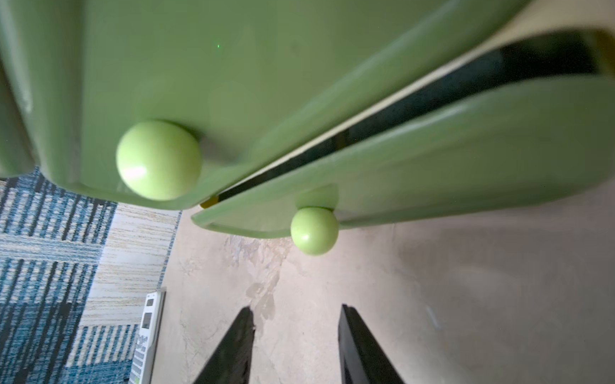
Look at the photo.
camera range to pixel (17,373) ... 15.1 in.
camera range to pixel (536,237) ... 3.7 in.
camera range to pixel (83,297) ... 16.9 in.
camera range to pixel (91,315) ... 17.3 in.
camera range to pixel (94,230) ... 16.8 in.
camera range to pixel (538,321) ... 3.5 in.
